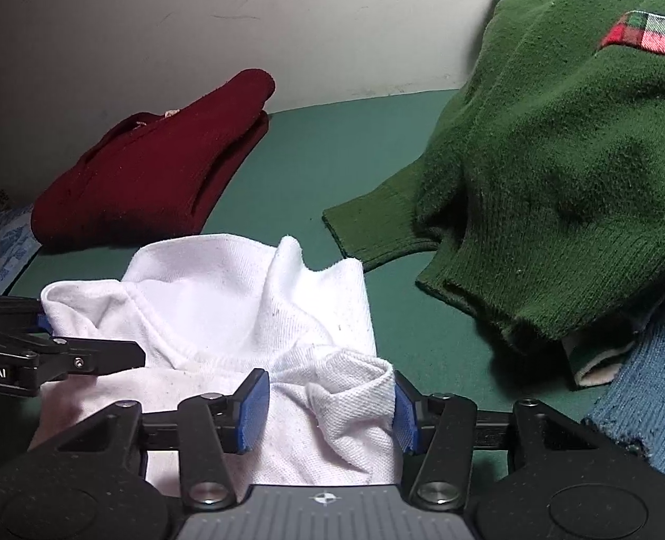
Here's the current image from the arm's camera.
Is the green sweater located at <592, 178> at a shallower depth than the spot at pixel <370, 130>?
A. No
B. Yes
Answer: B
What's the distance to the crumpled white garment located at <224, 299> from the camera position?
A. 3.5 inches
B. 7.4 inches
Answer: B
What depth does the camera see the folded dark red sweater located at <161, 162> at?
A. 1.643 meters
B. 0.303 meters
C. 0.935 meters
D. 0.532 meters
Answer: B
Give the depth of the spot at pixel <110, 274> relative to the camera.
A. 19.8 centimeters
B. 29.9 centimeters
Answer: B
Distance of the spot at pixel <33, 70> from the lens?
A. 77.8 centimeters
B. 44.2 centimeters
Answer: B
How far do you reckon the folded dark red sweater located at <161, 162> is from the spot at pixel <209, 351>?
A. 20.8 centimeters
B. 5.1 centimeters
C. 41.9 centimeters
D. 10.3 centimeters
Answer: A
